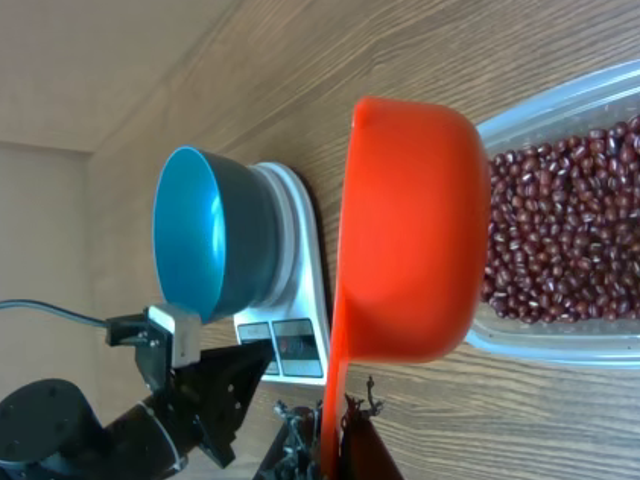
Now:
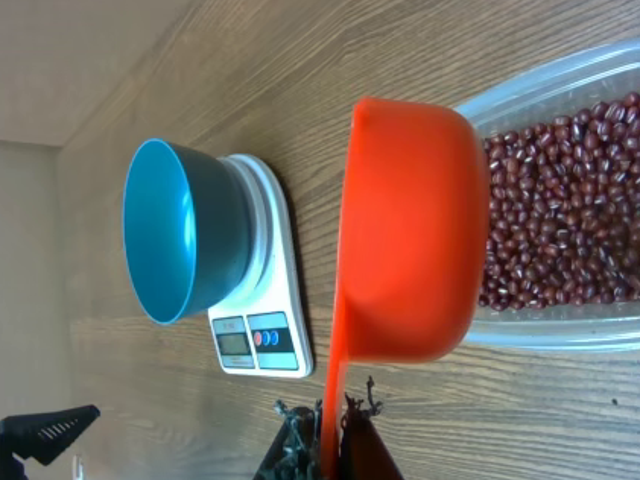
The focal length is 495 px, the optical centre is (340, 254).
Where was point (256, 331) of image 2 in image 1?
[281, 338]
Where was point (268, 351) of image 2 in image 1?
[293, 358]
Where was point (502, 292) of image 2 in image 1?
[533, 305]
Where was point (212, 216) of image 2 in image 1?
[241, 223]
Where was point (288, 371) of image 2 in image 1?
[312, 378]
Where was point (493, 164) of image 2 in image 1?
[525, 177]
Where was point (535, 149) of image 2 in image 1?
[569, 162]
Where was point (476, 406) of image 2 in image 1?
[503, 419]
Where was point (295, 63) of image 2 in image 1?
[325, 73]
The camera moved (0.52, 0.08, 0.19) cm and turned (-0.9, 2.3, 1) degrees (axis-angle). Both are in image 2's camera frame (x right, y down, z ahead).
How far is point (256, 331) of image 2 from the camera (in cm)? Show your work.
In image 1: (281, 338)
Lens distortion: small
With the camera's turn undone = (281, 338) rotated by (0.9, -2.3, -1) degrees = (262, 332)
Shift in x = 262 - 256 = 6 px, too small to triangulate
Estimated depth ≈ 47.9 cm
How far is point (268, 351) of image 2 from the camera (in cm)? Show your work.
In image 1: (293, 358)
Lens distortion: small
With the camera's turn undone = (293, 358) rotated by (0.9, -2.3, -1) degrees = (275, 351)
Shift in x = 275 - 268 = 7 px, too small to triangulate
Estimated depth ≈ 47.2 cm
